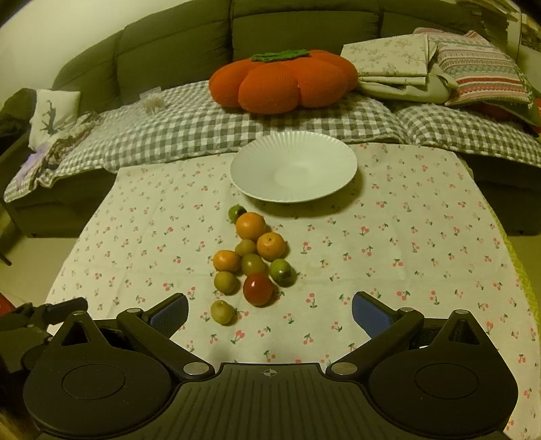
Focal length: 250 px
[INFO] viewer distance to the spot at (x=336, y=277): 29.2 centimeters
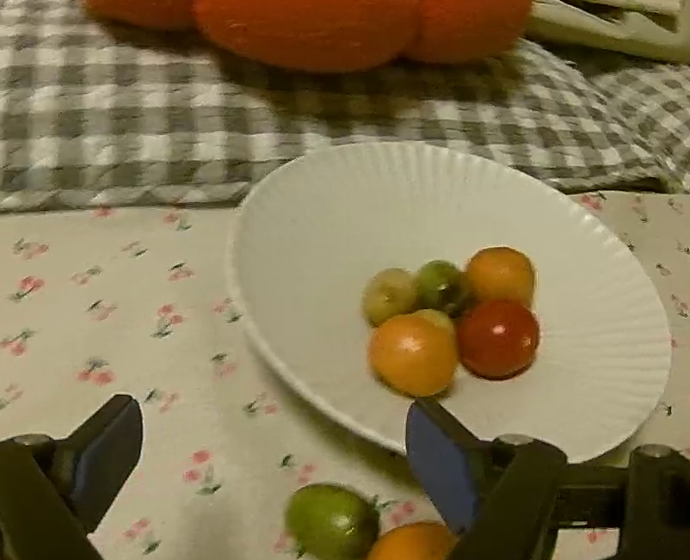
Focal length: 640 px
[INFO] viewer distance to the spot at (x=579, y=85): 48.3 centimeters
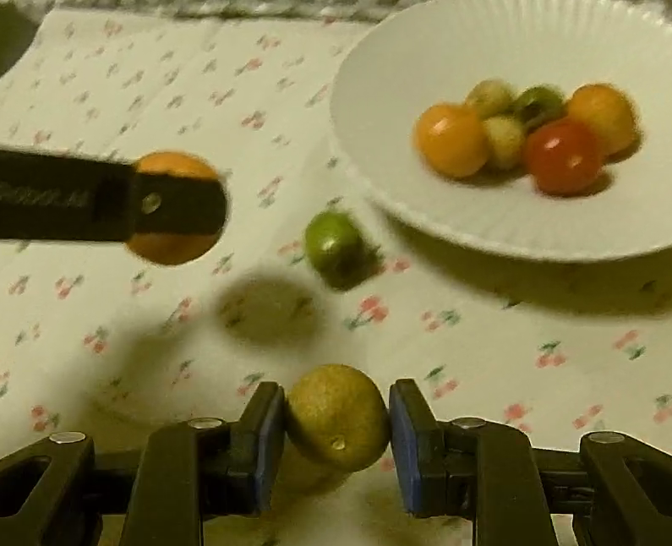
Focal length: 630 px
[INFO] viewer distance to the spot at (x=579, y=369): 22.5 centimeters
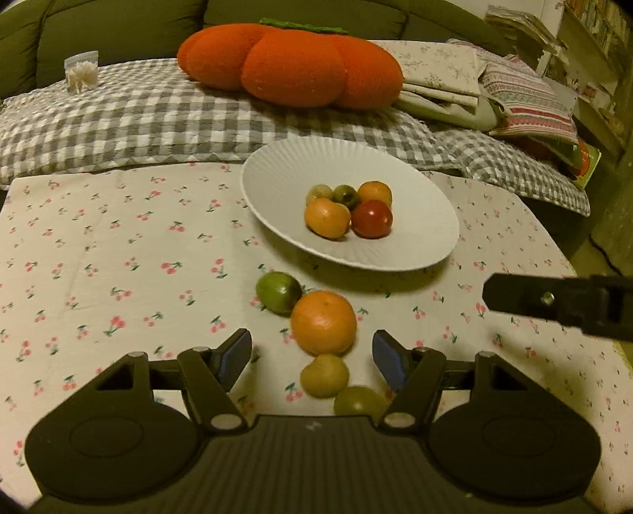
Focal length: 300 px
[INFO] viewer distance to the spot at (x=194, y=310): 19.1 centimeters
